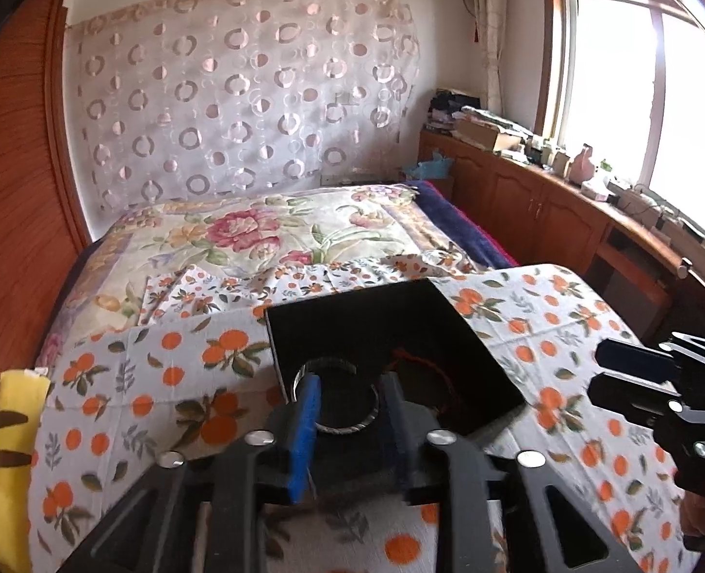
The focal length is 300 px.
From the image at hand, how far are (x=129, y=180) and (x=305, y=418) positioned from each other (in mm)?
2160

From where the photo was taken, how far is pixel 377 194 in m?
1.291

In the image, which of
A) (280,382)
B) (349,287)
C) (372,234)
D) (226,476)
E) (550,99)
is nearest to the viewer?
(226,476)

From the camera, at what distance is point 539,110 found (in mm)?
1382

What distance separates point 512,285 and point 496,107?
1.980m

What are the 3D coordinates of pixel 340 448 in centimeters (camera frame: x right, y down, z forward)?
(-0.7, 10.2, 16.9)

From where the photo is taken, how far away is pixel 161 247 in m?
0.866

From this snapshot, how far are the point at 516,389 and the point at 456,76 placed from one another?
95.73 inches

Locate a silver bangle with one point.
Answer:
[336, 404]

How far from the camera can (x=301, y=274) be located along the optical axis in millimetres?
781

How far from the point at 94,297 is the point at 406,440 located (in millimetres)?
853

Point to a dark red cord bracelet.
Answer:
[429, 365]

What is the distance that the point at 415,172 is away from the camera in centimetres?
175.7

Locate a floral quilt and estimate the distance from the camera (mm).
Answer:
(264,234), 960 mm

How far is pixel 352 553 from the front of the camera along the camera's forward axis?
11.8cm

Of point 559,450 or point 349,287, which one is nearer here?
point 559,450

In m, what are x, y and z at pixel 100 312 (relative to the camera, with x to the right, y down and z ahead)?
(-0.620, 0.050, 0.537)

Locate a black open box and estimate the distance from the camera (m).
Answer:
(390, 346), 0.235 m

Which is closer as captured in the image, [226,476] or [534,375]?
[226,476]

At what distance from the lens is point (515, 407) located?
14.6cm

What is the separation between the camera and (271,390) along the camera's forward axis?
0.206 m
